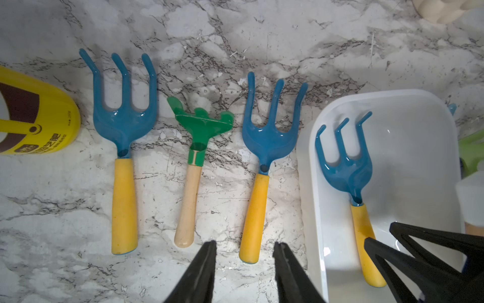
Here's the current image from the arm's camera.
For alignment with the blue fork at (x=121, y=125), how much vertical motion in the tool frame does the gripper need? Measure in cm. Use signs: + is down.

-2.5

Relative to the hand, does the blue fork at (x=121, y=125) fall on the left or right?

left

How much approach distance remains between the fingertips and the blue fork at (x=121, y=125)? Measure in cm.

13.3

